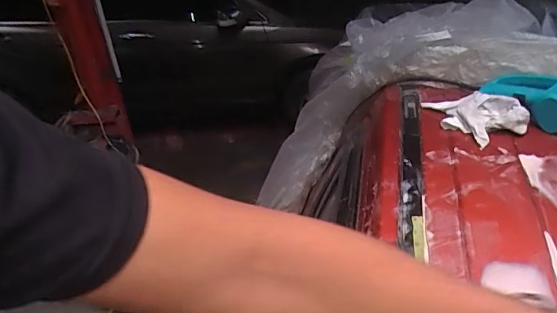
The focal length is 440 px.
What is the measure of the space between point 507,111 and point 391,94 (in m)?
0.30

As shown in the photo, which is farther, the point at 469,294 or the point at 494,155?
the point at 494,155

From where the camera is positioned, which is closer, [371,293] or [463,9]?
[371,293]

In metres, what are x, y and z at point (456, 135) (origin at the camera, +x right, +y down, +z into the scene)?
(0.331, -0.040, 0.790)

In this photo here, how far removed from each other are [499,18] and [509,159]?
892 mm

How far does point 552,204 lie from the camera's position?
0.63 m

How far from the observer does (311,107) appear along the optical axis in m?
1.26

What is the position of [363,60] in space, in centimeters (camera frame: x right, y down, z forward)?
(21.3, -24.1, 108.1)

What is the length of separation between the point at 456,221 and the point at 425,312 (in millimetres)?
376

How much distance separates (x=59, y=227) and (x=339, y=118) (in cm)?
108.0

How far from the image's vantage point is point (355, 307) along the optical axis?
0.939 feet

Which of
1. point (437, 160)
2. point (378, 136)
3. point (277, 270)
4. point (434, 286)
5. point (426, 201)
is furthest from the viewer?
point (378, 136)

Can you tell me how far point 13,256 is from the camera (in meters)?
0.18

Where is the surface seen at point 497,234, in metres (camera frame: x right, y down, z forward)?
(0.308, 0.110, 0.599)

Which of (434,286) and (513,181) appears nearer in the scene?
(434,286)

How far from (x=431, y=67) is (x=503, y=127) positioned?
0.25 meters

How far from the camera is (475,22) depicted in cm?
139.8

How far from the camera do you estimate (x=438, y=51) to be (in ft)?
3.10

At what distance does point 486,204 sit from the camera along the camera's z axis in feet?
2.11

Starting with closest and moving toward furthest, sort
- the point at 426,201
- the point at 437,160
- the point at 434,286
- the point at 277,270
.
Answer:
the point at 277,270 → the point at 434,286 → the point at 426,201 → the point at 437,160

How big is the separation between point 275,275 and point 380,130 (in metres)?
0.67

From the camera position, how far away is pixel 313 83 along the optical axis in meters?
2.14

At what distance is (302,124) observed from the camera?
1304 mm
